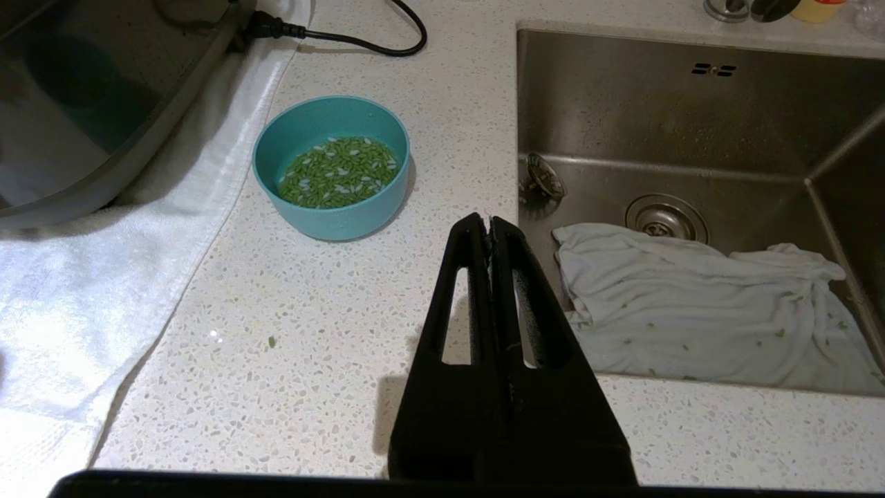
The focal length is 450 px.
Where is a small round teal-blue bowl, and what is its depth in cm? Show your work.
Position in the image: (321, 118)
Edge pixels: (331, 96), (331, 240)
Apparent size = 240 - 96 = 144 px
Physical size ≈ 11.4 cm
Distance = focal length * physical size / apparent size = 450 * 11.4 / 144 = 35.6 cm
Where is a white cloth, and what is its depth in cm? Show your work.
Position in the image: (693, 313)
Edge pixels: (569, 294), (853, 319)
Apparent size = sqrt((853 - 569)^2 + (319 - 294)^2) = 285 px
Physical size ≈ 36.4 cm
Distance = focal length * physical size / apparent size = 450 * 36.4 / 285 = 57.5 cm
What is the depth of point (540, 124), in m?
0.607
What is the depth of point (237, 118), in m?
0.412
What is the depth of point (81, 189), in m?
0.278
